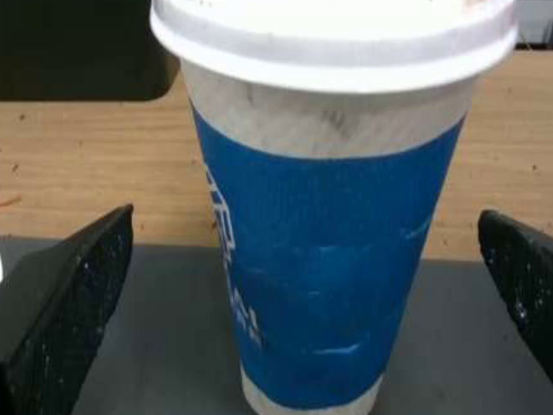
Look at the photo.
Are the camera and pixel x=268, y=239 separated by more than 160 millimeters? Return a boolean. False
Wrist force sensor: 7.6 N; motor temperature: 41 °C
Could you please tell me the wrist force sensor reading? 7.6 N
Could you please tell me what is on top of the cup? A white lid
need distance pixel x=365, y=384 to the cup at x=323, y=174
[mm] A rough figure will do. 76
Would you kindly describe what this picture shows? A paper cup with a blue sleeve and a white lid stands between two dark gripper fingers, with a dark grey surface and light wood-grain behind it.
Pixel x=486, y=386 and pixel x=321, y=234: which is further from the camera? pixel x=486, y=386
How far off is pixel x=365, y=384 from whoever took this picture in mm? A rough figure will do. 148
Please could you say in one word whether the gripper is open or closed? Open
